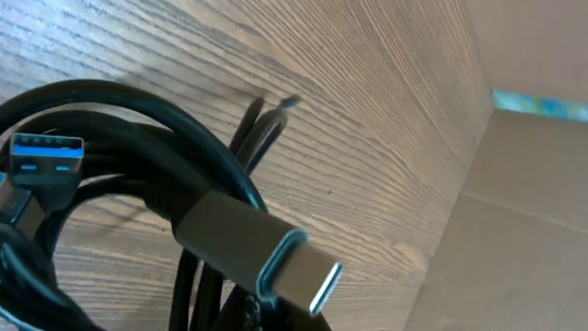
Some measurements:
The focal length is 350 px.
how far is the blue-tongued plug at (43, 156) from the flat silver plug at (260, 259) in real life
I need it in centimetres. 6
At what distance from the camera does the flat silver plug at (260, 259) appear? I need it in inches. 3
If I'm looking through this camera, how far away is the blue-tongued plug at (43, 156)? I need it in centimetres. 9
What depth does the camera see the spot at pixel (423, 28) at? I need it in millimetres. 461
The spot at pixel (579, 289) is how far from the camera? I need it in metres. 0.64
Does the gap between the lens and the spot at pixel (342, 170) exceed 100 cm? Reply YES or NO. NO
